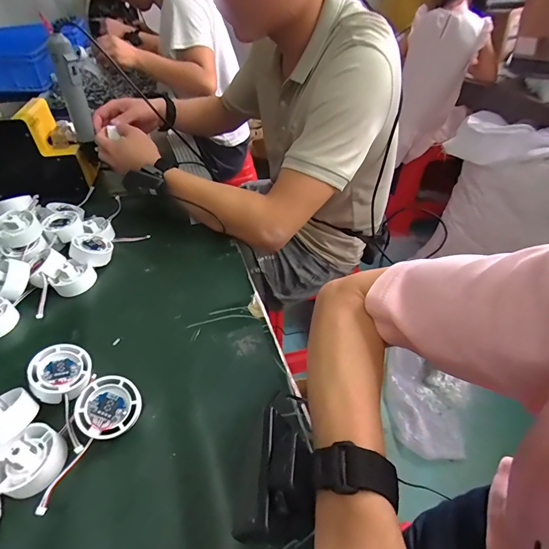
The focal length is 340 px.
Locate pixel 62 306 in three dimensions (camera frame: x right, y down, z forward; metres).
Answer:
(-0.284, 0.043, 0.455)

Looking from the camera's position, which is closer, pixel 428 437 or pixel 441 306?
pixel 441 306

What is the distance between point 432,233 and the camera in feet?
5.16

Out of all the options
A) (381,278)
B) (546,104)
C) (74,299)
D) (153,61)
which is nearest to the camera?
(381,278)

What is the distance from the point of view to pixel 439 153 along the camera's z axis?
4.507 feet

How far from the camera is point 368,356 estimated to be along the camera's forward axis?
253 millimetres

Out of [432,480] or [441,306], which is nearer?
[441,306]

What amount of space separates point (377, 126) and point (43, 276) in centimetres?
52.0

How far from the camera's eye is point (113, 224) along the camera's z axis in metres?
0.56

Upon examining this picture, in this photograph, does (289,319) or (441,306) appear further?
(289,319)

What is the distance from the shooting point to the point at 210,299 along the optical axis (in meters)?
0.45

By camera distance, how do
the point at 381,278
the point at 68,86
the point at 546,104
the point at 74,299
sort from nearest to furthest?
1. the point at 381,278
2. the point at 74,299
3. the point at 68,86
4. the point at 546,104

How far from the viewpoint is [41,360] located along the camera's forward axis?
346 mm

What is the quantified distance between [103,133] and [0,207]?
0.21m

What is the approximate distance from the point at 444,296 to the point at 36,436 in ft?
1.22

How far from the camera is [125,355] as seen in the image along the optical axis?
1.292 ft

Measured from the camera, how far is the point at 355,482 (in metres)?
0.18

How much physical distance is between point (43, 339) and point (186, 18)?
951mm

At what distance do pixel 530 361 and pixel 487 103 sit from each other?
5.577ft

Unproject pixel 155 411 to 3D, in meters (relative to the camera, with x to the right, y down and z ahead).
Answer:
(-0.120, 0.139, 0.345)

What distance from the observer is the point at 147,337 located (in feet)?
1.36

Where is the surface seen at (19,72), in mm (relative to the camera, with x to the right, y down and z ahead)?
(-813, -644, 1086)

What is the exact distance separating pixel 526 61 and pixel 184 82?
1.28 m
